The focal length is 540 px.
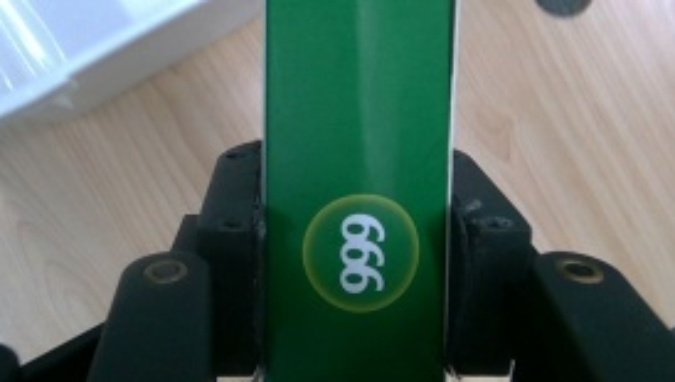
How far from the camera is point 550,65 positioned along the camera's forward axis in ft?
1.234

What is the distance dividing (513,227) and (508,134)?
31.0cm

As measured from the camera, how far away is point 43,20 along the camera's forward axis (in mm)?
306

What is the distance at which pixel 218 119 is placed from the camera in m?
0.333

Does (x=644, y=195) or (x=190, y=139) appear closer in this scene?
(x=190, y=139)

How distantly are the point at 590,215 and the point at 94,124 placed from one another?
33.8 cm

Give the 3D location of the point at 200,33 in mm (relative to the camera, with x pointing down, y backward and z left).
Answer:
(-83, -272, 72)

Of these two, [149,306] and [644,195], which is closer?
[149,306]

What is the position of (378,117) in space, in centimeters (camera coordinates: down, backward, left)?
(-1.1, -8.1, -0.6)

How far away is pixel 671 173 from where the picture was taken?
0.399 meters

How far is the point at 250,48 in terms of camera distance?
33.4cm

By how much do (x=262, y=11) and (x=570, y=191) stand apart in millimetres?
243

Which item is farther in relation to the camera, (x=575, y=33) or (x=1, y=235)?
(x=575, y=33)

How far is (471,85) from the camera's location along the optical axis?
0.366 metres

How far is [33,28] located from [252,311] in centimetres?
30.6

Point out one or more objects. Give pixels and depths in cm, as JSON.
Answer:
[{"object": "green box", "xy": [360, 144], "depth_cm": 8.1}, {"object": "bin", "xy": [8, 23], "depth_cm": 30.2}]

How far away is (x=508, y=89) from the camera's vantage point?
371 millimetres

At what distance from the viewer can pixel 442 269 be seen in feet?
0.277
